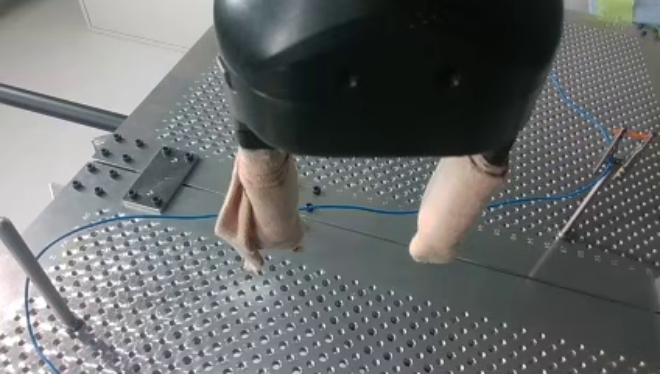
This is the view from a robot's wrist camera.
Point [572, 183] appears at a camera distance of 64.4 centimetres.
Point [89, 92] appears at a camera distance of 177.2 centimetres.
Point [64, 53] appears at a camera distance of 191.8 centimetres.
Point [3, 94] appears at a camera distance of 70.6 centimetres.
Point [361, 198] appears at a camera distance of 59.0 centimetres.
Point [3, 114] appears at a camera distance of 172.6 centimetres.
